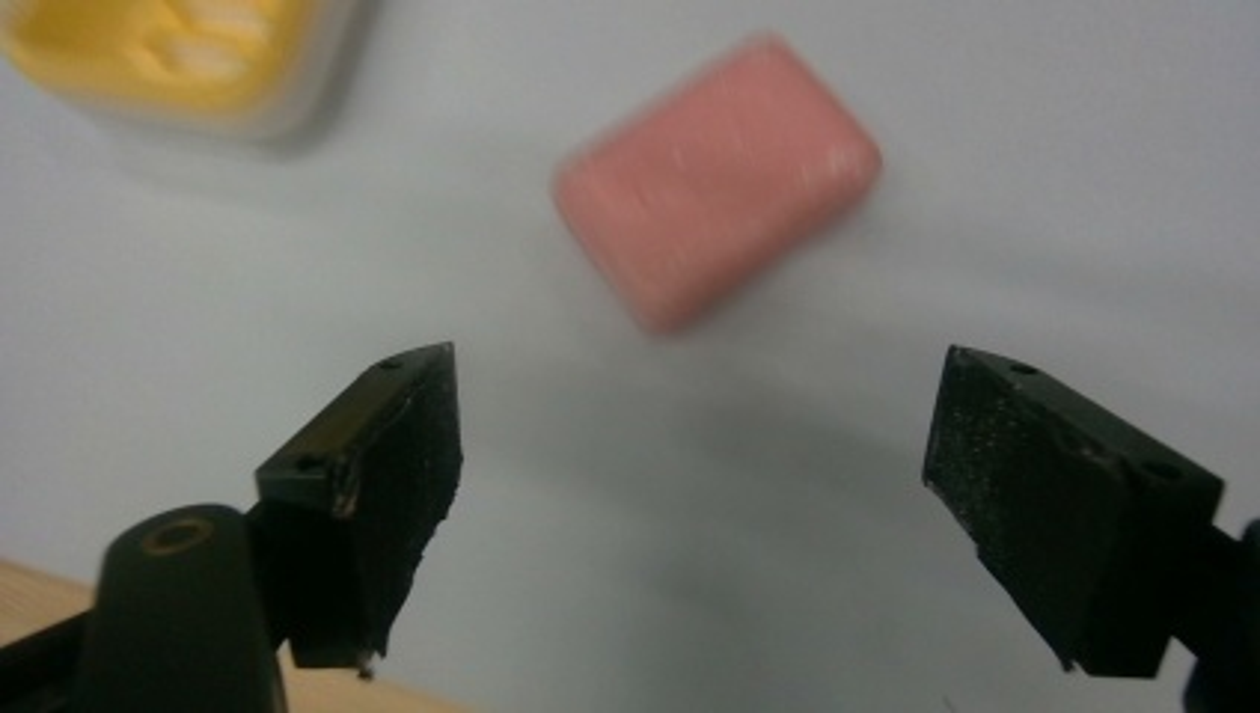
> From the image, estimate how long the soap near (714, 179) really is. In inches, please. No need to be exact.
3
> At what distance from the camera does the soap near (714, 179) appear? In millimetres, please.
171
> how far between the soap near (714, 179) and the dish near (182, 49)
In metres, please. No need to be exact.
0.19
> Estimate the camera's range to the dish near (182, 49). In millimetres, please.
221
